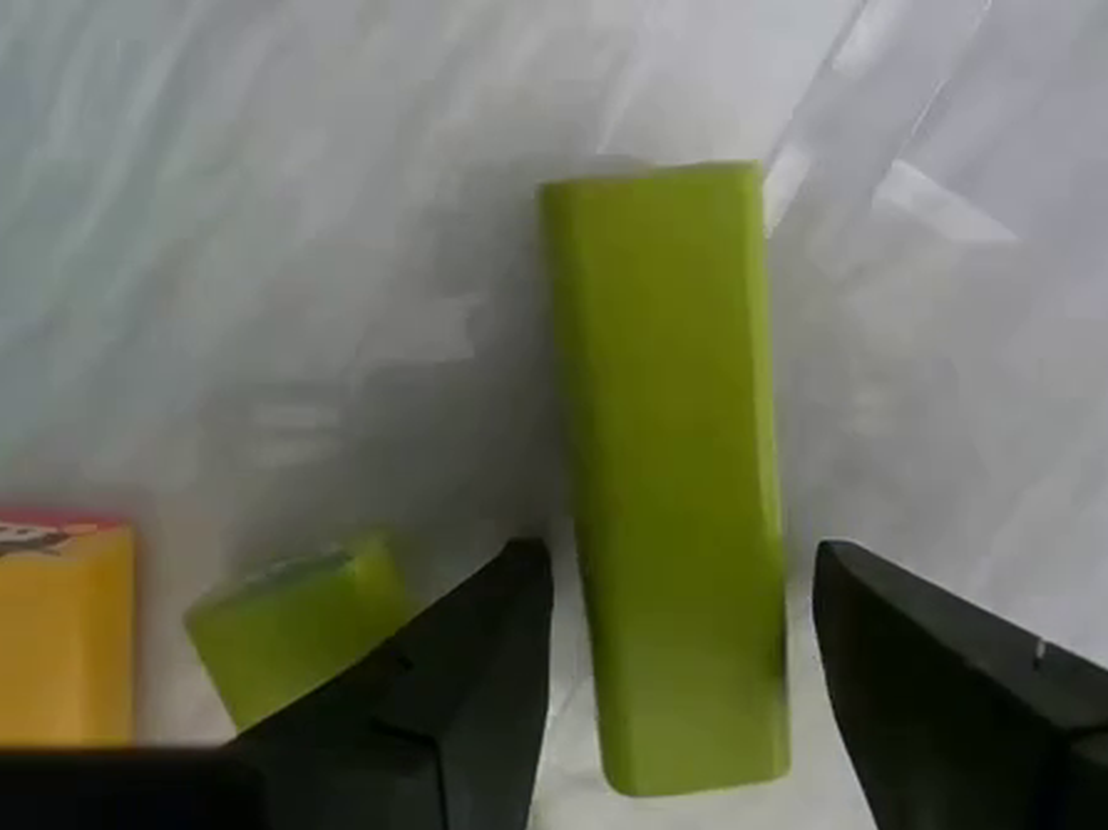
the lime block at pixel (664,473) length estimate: 77mm
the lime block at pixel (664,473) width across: 24mm
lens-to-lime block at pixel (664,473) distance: 95mm
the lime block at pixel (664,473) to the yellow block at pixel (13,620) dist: 81mm
